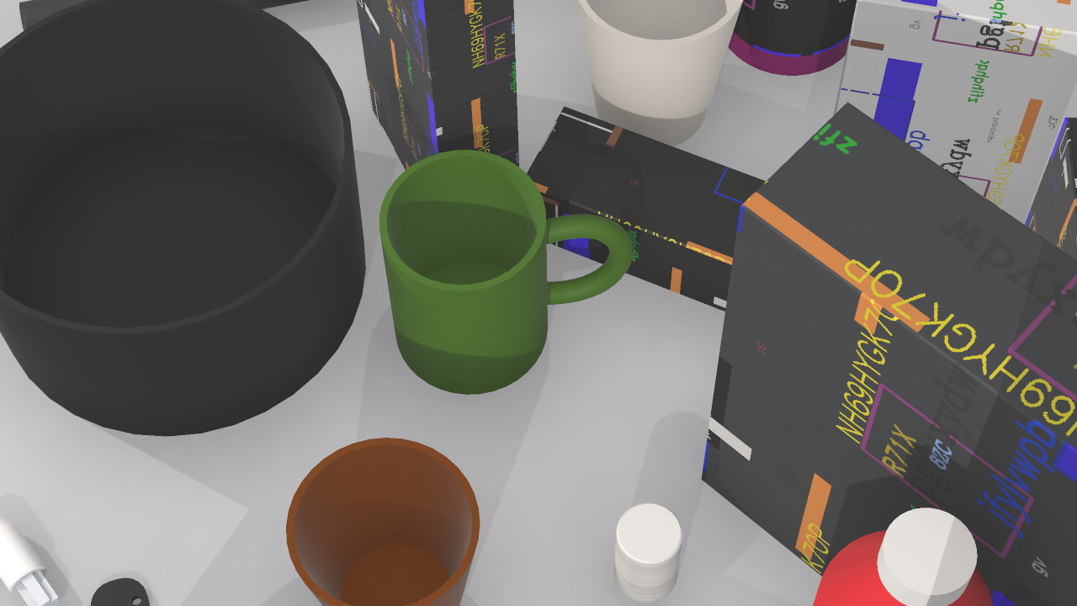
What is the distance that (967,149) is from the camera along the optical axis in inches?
32.35

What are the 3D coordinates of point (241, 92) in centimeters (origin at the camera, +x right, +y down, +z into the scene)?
(-13.5, -9.6, 90.2)

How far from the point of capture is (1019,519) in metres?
0.660

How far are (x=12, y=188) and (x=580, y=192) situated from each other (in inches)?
10.01

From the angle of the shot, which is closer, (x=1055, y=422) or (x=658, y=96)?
(x=1055, y=422)

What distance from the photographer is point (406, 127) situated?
2.861ft

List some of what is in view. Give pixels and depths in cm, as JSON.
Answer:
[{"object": "mug", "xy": [475, 241], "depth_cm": 87.2}, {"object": "cup", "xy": [384, 526], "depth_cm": 80.8}]

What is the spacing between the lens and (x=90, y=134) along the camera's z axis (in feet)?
2.990

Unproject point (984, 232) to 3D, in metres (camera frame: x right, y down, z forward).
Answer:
(0.145, -0.023, 0.645)

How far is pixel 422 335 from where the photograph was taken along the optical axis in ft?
2.702

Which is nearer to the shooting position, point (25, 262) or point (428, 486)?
point (428, 486)

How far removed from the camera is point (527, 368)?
2.826 feet

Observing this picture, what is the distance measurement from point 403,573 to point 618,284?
0.166 m

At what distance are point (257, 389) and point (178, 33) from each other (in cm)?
16.4

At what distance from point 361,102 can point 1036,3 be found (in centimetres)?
33.0

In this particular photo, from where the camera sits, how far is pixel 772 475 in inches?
30.75

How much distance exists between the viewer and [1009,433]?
62.6 centimetres

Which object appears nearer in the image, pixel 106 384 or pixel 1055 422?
pixel 1055 422
